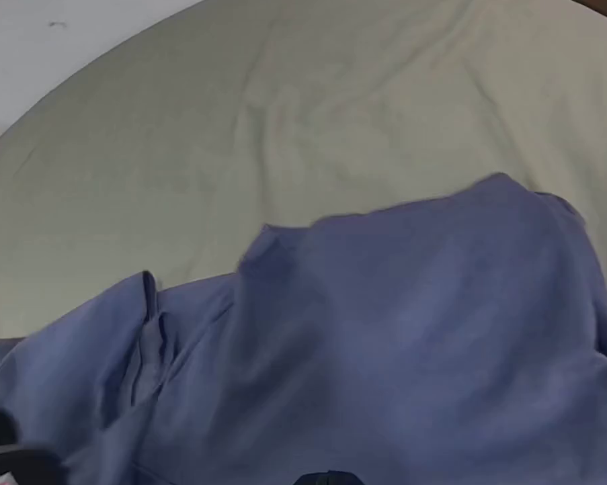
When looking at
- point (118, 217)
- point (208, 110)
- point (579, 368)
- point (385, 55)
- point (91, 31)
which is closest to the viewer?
point (579, 368)

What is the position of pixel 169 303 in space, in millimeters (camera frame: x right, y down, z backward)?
(-84, 35, -226)

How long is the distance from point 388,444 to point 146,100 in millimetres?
526

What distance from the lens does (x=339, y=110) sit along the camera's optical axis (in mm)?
313

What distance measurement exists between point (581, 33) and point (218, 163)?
1.373 ft

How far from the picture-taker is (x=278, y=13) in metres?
0.561

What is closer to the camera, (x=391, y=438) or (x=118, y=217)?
(x=391, y=438)

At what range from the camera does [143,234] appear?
0.296m

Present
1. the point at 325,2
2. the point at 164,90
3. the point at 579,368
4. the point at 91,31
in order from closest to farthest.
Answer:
the point at 579,368
the point at 164,90
the point at 325,2
the point at 91,31

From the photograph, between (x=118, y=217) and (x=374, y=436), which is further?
(x=118, y=217)

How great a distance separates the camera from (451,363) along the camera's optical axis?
0.442 ft

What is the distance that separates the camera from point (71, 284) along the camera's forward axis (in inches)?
11.67

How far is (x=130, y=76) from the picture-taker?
0.619 meters

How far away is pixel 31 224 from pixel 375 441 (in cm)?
47.6

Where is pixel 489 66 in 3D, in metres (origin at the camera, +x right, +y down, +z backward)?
(0.164, -0.170, -0.305)

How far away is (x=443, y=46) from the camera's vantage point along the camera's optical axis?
1.134ft

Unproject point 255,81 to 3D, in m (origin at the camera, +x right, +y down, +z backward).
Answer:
(-0.053, -0.179, -0.401)

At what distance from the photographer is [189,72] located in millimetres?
499

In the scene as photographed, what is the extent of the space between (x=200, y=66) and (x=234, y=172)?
11.52 inches

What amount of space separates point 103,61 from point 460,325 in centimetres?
105.0

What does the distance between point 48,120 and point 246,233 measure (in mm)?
739

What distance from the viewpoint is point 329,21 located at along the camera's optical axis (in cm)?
47.0

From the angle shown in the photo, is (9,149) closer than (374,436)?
No
